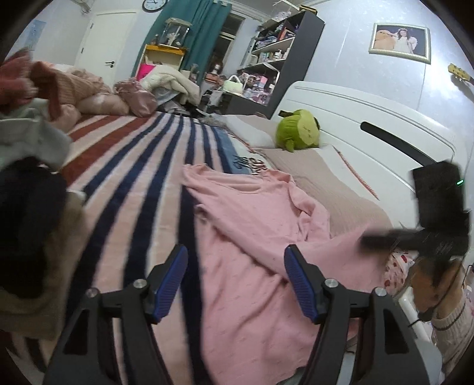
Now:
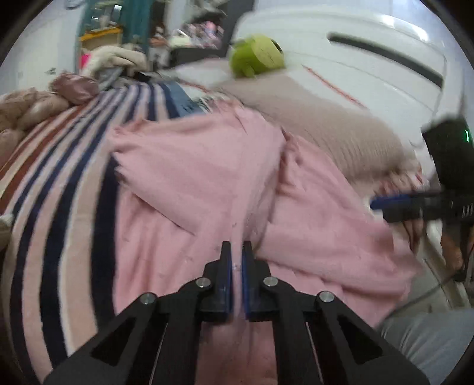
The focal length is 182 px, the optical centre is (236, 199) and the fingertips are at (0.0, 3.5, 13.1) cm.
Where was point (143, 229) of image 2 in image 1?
[219, 250]
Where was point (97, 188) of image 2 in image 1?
[177, 211]
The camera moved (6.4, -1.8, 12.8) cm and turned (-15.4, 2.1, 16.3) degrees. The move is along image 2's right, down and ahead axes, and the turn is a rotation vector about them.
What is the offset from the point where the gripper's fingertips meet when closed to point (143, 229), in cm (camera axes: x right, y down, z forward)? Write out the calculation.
In image 1: (219, 250)
Lens distortion: too large to triangulate
Depth ~ 15.6 cm
Right of the camera ~ -8.9 cm
Down from the camera ~ 2.9 cm
From the fingertips = (right, down, depth) - fingertips = (-8.9, 2.9, 15.6) - (0.0, 3.5, 13.1) = (-8.9, -0.6, 2.5) cm
Between the fingers? no
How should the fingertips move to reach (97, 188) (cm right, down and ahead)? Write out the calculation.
In image 1: (177, 211)
Lens distortion: too large to triangulate
Depth ~ 19.4 cm
Right of the camera ~ -18.9 cm
Down from the camera ~ -1.6 cm
From the fingertips = (right, down, depth) - fingertips = (-18.9, -1.6, 19.4) - (0.0, 3.5, 13.1) = (-18.9, -5.1, 6.3) cm
Between the fingers? no
